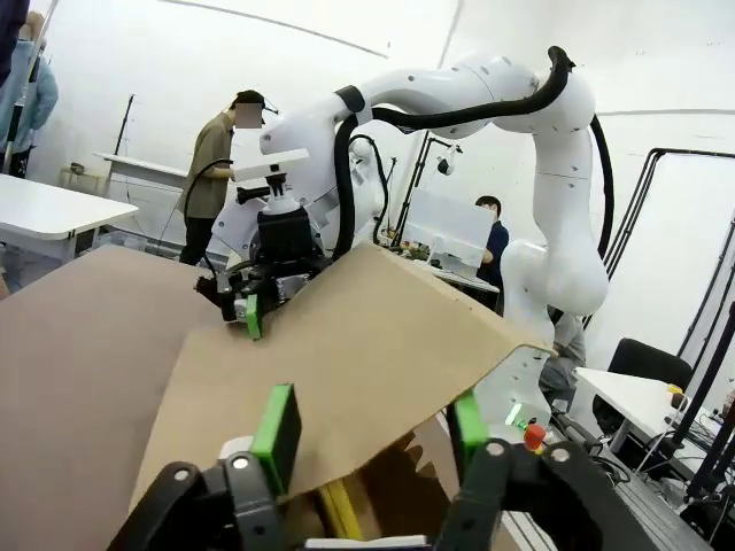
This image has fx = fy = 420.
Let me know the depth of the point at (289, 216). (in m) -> about 0.40 m
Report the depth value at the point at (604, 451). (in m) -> about 0.79 m
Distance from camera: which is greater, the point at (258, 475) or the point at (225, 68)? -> the point at (225, 68)
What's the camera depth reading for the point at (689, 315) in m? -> about 1.91 m
